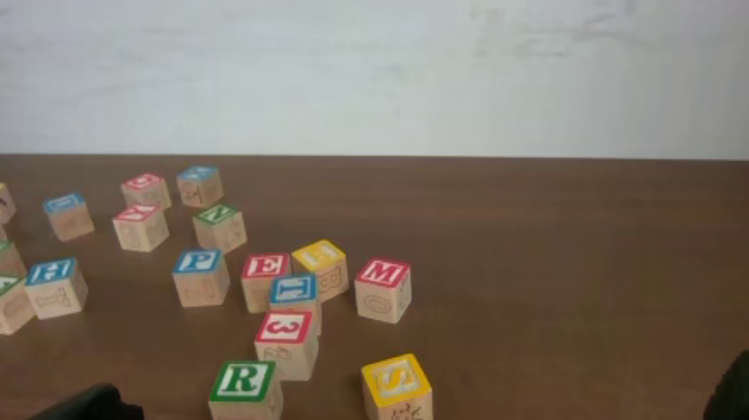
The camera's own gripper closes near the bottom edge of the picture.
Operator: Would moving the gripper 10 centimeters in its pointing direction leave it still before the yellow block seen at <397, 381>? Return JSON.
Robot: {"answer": true}
